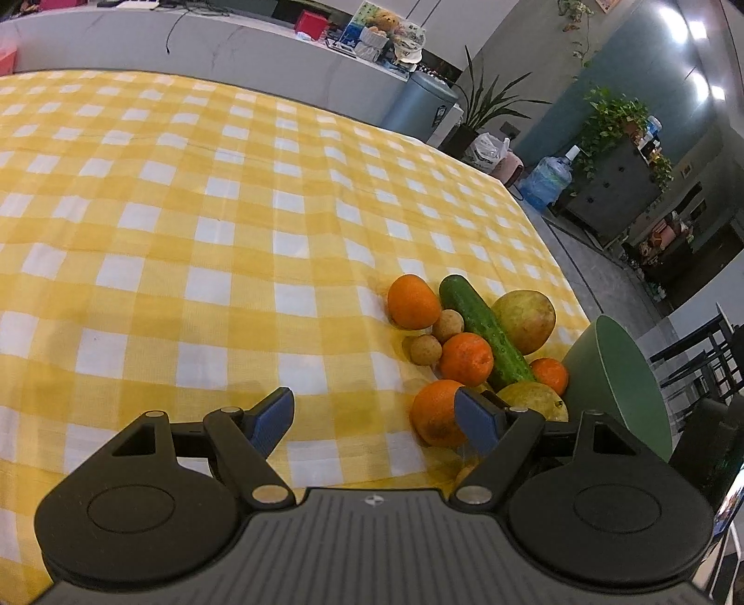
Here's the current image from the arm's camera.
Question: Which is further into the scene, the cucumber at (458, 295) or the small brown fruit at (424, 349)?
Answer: It would be the cucumber.

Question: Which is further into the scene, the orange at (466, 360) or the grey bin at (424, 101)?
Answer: It would be the grey bin.

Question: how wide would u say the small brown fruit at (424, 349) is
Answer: Close to 2.4 centimetres.

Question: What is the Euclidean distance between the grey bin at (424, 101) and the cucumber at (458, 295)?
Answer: They're about 141.3 centimetres apart.

